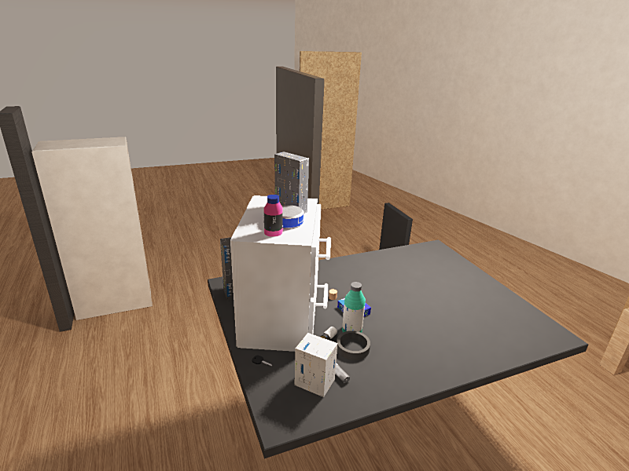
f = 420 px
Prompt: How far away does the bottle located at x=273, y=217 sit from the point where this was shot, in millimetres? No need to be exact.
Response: 1024 millimetres

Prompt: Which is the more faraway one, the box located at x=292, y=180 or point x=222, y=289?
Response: point x=222, y=289

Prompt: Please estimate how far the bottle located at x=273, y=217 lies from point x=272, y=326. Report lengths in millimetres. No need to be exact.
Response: 304 millimetres

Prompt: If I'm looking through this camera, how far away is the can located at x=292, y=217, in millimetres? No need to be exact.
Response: 1078 millimetres

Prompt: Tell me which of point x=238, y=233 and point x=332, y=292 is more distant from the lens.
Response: point x=332, y=292

